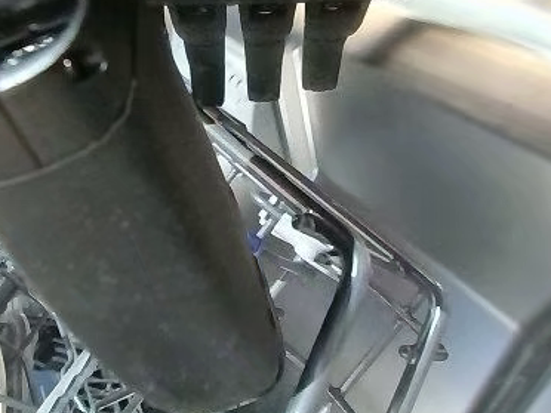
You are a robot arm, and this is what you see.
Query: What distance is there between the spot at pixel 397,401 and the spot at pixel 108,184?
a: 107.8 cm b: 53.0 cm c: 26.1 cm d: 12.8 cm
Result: d
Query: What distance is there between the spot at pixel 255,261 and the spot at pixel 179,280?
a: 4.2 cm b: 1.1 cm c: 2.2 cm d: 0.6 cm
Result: c
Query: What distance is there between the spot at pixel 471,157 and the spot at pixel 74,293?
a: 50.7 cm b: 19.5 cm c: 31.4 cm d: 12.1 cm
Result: b
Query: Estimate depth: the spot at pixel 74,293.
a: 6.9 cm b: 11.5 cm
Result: a
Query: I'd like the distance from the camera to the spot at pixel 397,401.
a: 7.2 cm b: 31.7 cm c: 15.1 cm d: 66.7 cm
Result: c
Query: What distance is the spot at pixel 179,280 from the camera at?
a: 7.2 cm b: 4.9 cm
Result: a
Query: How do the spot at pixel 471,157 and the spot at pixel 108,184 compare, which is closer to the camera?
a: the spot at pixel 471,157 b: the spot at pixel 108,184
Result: b
